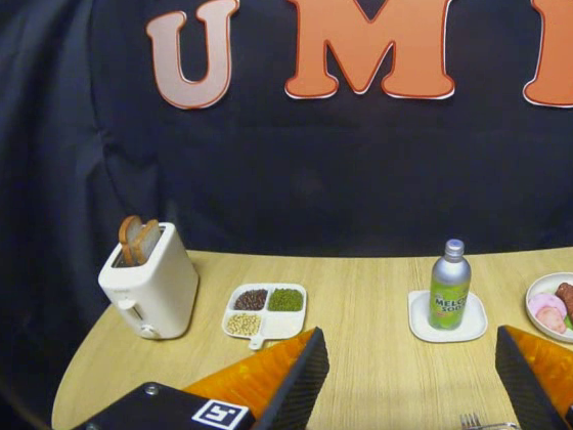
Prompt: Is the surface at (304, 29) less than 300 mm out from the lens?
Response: Nope.

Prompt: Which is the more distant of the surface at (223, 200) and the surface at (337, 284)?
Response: The surface at (223, 200).

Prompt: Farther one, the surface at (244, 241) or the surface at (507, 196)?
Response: The surface at (244, 241).

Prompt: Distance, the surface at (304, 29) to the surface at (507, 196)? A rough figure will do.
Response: Roughly 615 mm.

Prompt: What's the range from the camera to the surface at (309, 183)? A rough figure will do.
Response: Roughly 777 mm.

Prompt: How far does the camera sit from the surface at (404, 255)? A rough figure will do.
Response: Roughly 790 mm.

